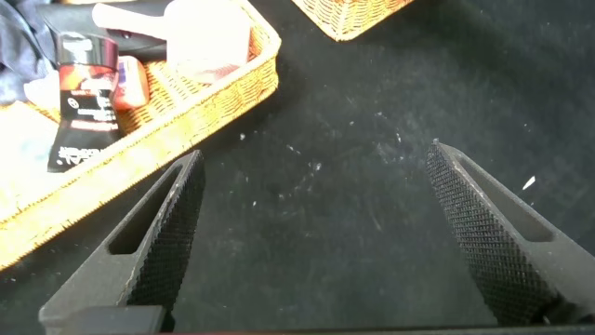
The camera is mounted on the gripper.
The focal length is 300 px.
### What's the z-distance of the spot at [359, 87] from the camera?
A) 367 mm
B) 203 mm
A) 367 mm

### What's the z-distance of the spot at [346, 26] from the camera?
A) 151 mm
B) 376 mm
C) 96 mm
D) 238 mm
B) 376 mm

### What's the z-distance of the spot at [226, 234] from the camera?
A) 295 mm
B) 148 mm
A) 295 mm

